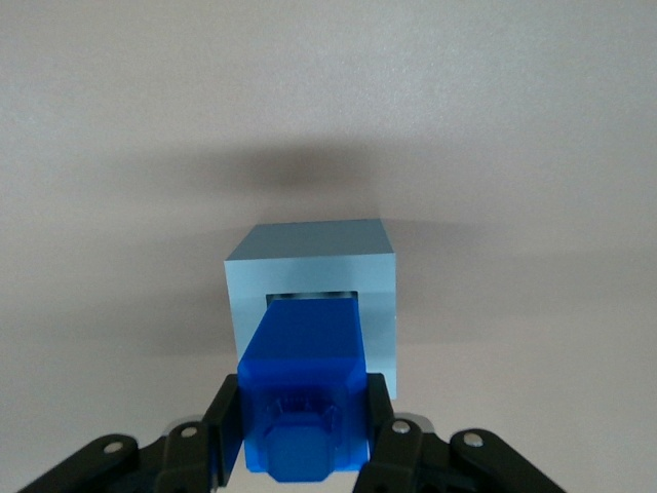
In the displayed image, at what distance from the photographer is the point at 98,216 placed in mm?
283

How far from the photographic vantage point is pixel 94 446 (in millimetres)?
99

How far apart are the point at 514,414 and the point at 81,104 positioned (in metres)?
0.399

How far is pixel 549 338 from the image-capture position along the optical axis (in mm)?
303

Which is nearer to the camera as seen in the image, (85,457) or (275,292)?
(85,457)

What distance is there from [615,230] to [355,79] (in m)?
0.211

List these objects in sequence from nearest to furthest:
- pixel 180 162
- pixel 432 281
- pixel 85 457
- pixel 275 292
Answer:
1. pixel 85 457
2. pixel 275 292
3. pixel 180 162
4. pixel 432 281

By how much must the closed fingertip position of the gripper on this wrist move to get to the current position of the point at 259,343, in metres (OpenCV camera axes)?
(-0.020, -0.015, 0.002)

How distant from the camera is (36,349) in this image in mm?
315

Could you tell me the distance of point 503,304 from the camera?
0.972 ft

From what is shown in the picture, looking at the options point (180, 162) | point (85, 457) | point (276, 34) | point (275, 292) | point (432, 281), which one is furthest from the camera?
point (432, 281)

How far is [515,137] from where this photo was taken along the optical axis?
26.2 centimetres

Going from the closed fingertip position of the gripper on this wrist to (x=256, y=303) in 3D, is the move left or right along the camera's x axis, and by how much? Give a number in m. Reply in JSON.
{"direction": "left", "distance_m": 0.032}

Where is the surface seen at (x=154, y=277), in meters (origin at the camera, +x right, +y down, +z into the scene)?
(-0.134, 0.023, 0.295)

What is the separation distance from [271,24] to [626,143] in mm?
245

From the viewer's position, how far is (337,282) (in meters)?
0.208

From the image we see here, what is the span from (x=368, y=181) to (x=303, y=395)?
168 mm

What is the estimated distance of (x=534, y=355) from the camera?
30.8 centimetres

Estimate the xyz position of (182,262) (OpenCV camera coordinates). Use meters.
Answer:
(-0.111, 0.011, 0.292)

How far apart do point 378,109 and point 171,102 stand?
0.446 ft

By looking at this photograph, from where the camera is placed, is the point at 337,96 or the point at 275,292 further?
the point at 337,96

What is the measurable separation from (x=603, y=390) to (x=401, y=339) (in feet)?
0.561

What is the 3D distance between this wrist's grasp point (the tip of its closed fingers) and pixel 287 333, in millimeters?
23

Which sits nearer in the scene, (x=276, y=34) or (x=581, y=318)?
(x=276, y=34)

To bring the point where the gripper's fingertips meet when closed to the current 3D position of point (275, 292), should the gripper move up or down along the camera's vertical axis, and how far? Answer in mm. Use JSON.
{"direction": "up", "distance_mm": 29}

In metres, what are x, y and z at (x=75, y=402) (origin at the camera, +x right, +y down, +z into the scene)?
(-0.216, 0.130, 0.328)

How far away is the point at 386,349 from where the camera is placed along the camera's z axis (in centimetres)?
21.9
